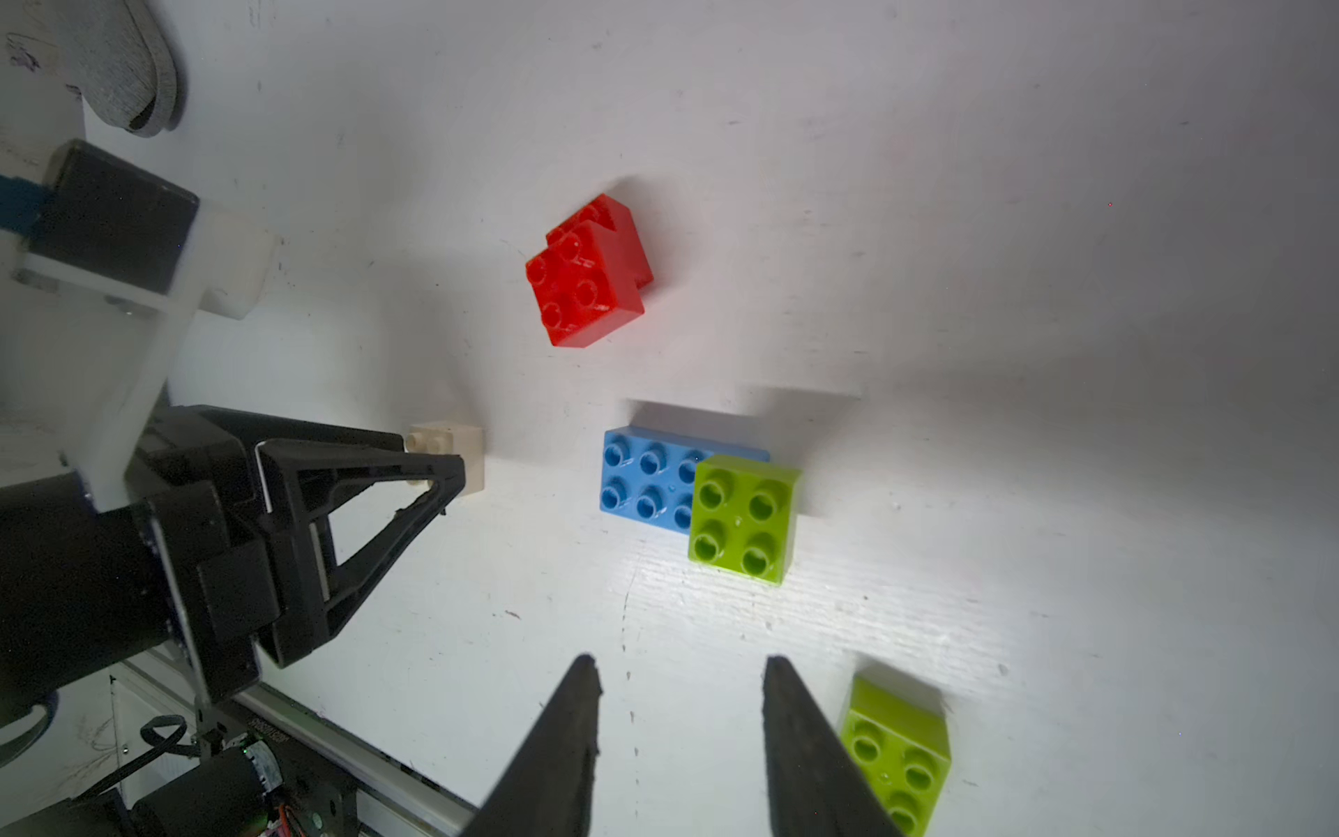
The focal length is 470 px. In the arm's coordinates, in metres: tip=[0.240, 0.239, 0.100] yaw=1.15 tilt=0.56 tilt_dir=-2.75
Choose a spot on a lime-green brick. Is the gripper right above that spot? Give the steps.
Lime-green brick: at (741, 536)
Where the gripper would land: (746, 576)
Gap right in the picture ≈ -0.002 m
Gap up in the picture ≈ 0.011 m
Picture right, in the arm's axes = (cos(yaw), sin(yaw)) = (cos(1.15), sin(1.15)) = (0.408, 0.913)
Picture up, in the arm's axes = (-sin(yaw), cos(yaw)) = (-0.913, 0.408)
Move = gap right × picture right + gap up × picture up = -0.002 × (0.408, 0.913) + 0.011 × (-0.913, 0.408) = (-0.011, 0.003) m
New position = tip + move = (0.240, 0.239) + (-0.011, 0.003) = (0.229, 0.242) m
Distance to move = √((-0.011)² + 0.003²) = 0.011 m
Lined up (within 0.02 m)? 0.011 < 0.02, so yes
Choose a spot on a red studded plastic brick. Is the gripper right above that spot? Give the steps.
Red studded plastic brick: at (588, 274)
Where the gripper would land: (746, 576)
Gap right in the picture ≈ -0.058 m
Gap up in the picture ≈ 0.090 m
Picture right, in the arm's axes = (cos(yaw), sin(yaw)) = (cos(1.15), sin(1.15)) = (0.408, 0.913)
Picture up, in the arm's axes = (-sin(yaw), cos(yaw)) = (-0.913, 0.408)
Move = gap right × picture right + gap up × picture up = -0.058 × (0.408, 0.913) + 0.090 × (-0.913, 0.408) = (-0.106, -0.016) m
New position = tip + move = (0.240, 0.239) + (-0.106, -0.016) = (0.134, 0.223) m
Distance to move = √((-0.106)² + (-0.016)²) = 0.107 m
Lined up (within 0.02 m)? 0.107 ≥ 0.02, so no
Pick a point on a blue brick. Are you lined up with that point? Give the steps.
Blue brick: at (648, 475)
Where the gripper would land: (746, 576)
Gap right in the picture ≈ -0.041 m
Gap up in the picture ≈ 0.023 m
Picture right, in the arm's axes = (cos(yaw), sin(yaw)) = (cos(1.15), sin(1.15)) = (0.408, 0.913)
Picture up, in the arm's axes = (-sin(yaw), cos(yaw)) = (-0.913, 0.408)
Move = gap right × picture right + gap up × picture up = -0.041 × (0.408, 0.913) + 0.023 × (-0.913, 0.408) = (-0.038, -0.028) m
New position = tip + move = (0.240, 0.239) + (-0.038, -0.028) = (0.202, 0.211) m
Distance to move = √((-0.038)² + (-0.028)²) = 0.047 m
Lined up (within 0.02 m)? 0.047 ≥ 0.02, so no
